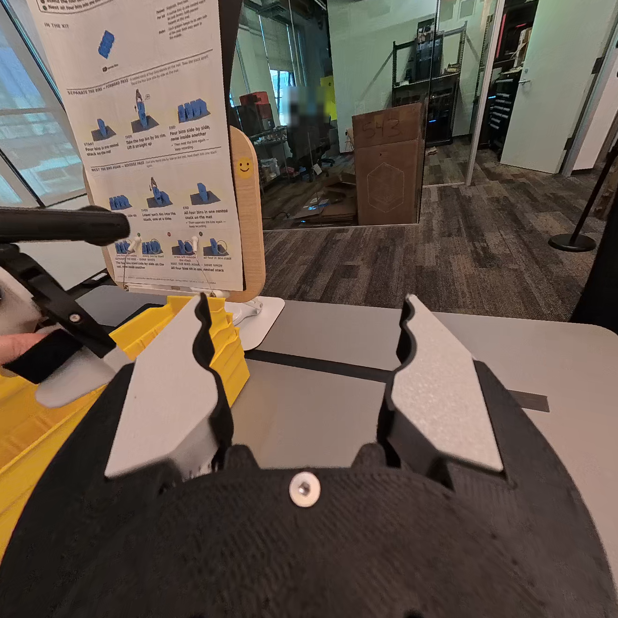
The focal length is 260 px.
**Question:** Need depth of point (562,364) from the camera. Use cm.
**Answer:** approximately 36.6 cm

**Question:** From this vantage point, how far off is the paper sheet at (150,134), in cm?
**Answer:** approximately 36.4 cm

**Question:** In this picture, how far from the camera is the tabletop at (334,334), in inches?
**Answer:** approximately 19.0 in

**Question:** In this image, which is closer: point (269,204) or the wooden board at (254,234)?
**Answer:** the wooden board at (254,234)

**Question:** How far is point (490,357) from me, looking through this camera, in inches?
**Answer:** approximately 15.5 in

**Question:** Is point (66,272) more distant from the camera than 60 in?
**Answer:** yes

